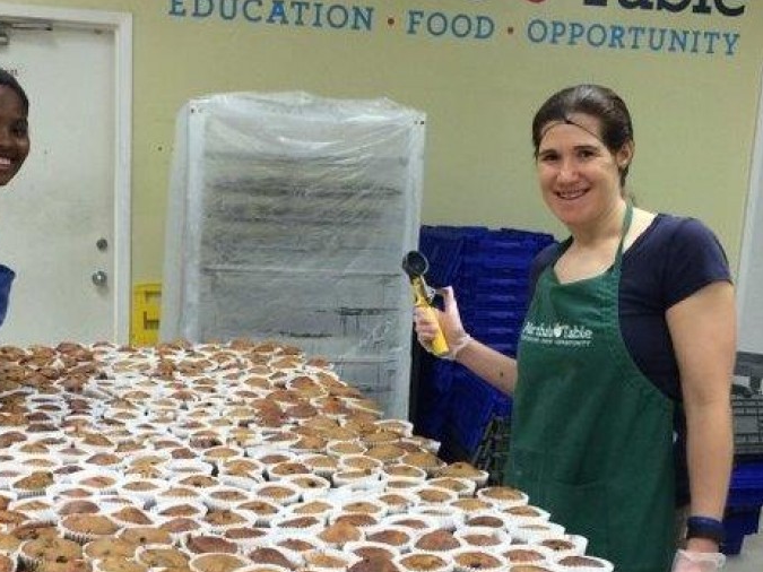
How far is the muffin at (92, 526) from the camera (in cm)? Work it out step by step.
Edges: (64, 534), (115, 522)
Physical span ≈ 8.3 cm
Span in the image = √((115 - 64)² + (534 - 522)²) = 52 px
Focal length ≈ 760 px
Depth = focal length × physical span / span in the image = 760 × 8.3 / 52 = 121.3 cm
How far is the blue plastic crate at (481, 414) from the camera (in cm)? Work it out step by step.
Edges: (469, 373), (466, 459)
Physical span ≈ 37.1 cm
Span in the image = √((469 - 466)² + (459 - 373)²) = 86 px
Depth = focal length × physical span / span in the image = 760 × 37.1 / 86 = 327.9 cm
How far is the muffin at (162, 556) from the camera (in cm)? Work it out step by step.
Edges: (135, 556), (188, 556)
Physical span ≈ 7.8 cm
Span in the image = 188 - 135 = 53 px
Depth = focal length × physical span / span in the image = 760 × 7.8 / 53 = 111.8 cm
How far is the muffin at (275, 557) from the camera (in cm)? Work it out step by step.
Edges: (247, 554), (296, 563)
Physical span ≈ 7.5 cm
Span in the image = √((296 - 247)² + (563 - 554)²) = 50 px
Depth = focal length × physical span / span in the image = 760 × 7.5 / 50 = 114.0 cm
